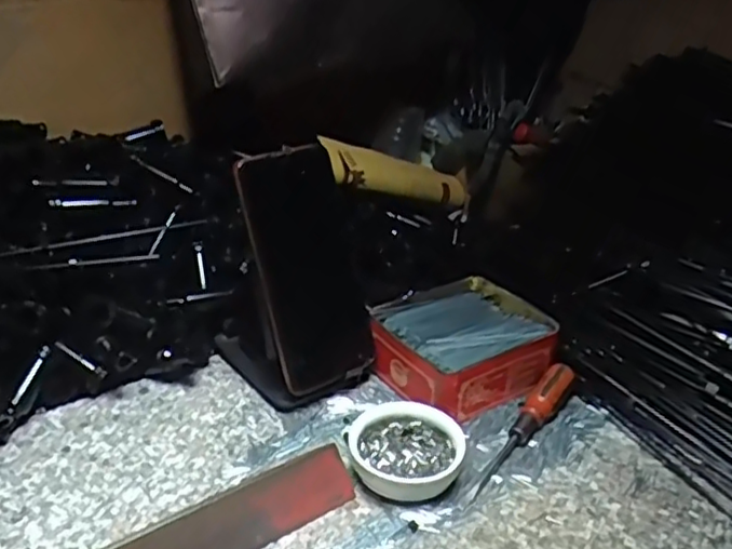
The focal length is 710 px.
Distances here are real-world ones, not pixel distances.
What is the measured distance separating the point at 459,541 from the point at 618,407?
0.577 feet

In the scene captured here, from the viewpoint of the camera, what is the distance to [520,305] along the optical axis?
1.878 ft

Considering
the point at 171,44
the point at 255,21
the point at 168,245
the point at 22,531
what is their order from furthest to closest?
1. the point at 171,44
2. the point at 255,21
3. the point at 168,245
4. the point at 22,531

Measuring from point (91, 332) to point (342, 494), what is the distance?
22.9 centimetres

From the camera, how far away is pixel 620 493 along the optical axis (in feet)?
1.493

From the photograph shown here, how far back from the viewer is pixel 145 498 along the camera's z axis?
42.9cm

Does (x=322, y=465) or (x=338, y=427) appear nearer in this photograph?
(x=322, y=465)

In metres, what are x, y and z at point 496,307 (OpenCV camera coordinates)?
(0.109, 0.028, 0.591)

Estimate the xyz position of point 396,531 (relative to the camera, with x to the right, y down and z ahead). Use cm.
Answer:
(1.8, 15.1, 41.7)

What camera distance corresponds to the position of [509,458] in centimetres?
47.5

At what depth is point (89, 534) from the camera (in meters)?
0.403

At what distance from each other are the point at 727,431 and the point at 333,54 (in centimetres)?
46.7

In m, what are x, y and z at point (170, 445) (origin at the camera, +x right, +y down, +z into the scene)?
(-0.131, 0.114, 0.472)

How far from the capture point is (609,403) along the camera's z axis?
0.522 metres

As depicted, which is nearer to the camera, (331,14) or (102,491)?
(102,491)

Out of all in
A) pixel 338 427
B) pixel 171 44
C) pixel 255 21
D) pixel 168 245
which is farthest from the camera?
pixel 171 44

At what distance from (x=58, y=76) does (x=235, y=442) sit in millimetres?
399

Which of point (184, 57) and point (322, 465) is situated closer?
point (322, 465)

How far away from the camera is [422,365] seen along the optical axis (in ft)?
1.624

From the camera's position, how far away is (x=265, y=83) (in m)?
0.685

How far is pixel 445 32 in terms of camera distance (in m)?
0.805

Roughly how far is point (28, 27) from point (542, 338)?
1.709 feet

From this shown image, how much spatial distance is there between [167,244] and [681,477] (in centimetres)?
41.3
